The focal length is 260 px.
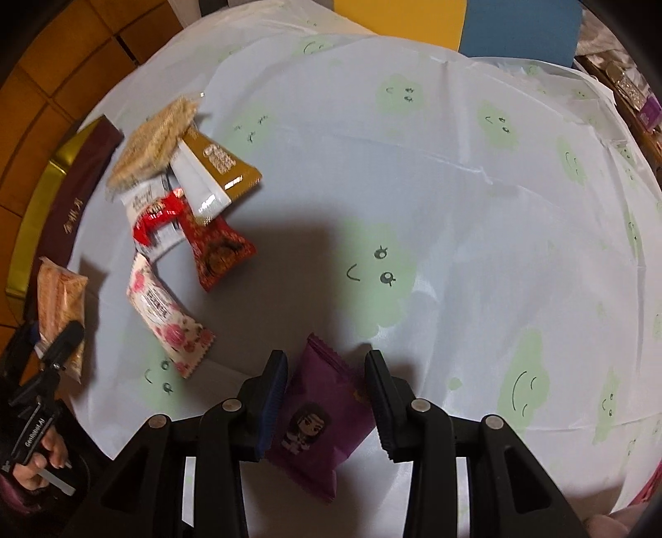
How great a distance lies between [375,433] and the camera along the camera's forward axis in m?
0.116

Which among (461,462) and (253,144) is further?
(253,144)

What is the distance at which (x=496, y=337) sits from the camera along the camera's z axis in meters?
0.119

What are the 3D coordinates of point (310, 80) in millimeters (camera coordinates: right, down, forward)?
(-13, -190, 174)

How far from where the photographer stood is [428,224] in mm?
137

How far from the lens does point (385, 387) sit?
0.088 m

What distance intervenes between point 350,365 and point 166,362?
4.50 inches

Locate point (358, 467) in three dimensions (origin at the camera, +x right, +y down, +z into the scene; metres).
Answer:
(0.018, 0.096, 0.112)

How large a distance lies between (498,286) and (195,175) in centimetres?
19.5

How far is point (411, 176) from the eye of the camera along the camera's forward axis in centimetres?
14.5

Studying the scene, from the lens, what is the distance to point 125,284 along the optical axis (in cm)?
15.4

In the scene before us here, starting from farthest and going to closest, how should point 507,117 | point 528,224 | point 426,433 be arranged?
1. point 507,117
2. point 528,224
3. point 426,433

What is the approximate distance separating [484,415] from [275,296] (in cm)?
13.8

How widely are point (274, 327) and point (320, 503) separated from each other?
10.9cm

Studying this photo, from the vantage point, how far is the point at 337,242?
140 millimetres

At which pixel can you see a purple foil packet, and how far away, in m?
(319, 418), 0.112 m

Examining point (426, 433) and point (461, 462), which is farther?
point (461, 462)

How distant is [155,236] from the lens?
138mm
